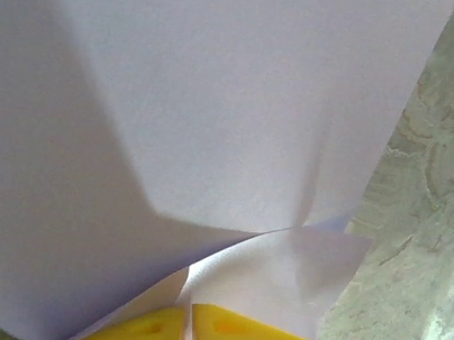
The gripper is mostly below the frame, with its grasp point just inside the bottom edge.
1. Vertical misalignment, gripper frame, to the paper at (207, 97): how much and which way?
That's 5.1 centimeters up, gripper frame.
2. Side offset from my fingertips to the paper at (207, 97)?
Close to 0.3 centimeters right.
